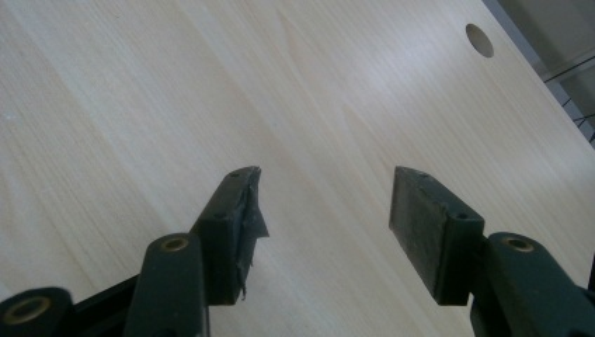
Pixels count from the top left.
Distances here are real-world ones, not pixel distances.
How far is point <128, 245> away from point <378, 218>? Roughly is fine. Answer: Roughly 15 cm
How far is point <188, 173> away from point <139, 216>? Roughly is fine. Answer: Roughly 3 cm
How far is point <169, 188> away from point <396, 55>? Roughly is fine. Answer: Roughly 23 cm
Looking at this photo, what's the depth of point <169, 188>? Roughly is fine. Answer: Roughly 16 cm
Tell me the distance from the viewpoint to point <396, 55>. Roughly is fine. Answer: Roughly 28 cm
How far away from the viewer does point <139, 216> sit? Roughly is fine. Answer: Roughly 15 cm
